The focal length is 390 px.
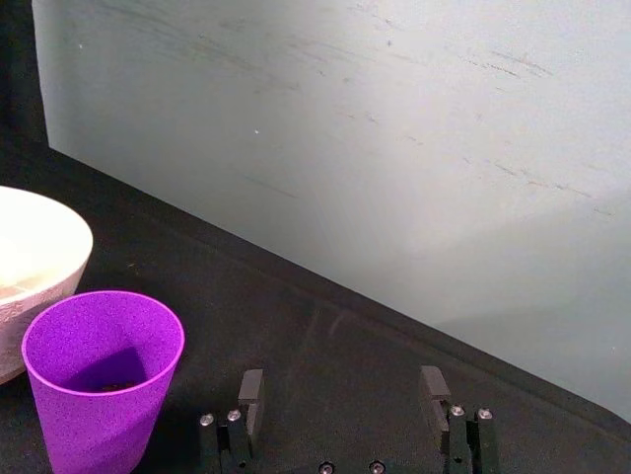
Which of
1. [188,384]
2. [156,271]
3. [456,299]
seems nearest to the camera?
[188,384]

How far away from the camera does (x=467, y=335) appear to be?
0.736 metres

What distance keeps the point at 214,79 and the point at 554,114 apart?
1.861 ft

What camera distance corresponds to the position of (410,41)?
59.1 cm

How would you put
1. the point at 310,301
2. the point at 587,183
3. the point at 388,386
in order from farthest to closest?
the point at 587,183 → the point at 310,301 → the point at 388,386

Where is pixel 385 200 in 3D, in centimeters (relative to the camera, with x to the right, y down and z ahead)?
(12.6, -6.5, 69.2)

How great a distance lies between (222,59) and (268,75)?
94 mm

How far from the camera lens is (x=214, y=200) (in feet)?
2.644

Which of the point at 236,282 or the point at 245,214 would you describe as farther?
the point at 245,214

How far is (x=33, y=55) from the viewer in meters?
0.718

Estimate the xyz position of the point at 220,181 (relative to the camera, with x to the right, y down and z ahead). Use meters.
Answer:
(-0.191, -0.114, 0.784)

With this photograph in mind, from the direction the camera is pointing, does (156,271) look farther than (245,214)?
No

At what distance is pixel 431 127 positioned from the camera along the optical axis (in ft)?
2.050

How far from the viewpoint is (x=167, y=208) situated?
44.5 centimetres

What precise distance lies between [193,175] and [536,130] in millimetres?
625

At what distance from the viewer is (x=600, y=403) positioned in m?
0.706

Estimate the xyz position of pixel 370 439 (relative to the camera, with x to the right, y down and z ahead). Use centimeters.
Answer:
(3.9, 14.3, 27.3)

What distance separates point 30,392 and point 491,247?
0.645m

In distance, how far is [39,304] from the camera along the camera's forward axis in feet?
0.641

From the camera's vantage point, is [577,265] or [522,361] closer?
[577,265]

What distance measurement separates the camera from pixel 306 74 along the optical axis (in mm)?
657

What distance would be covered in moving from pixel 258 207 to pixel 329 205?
0.149 metres

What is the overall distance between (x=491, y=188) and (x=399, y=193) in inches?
5.81
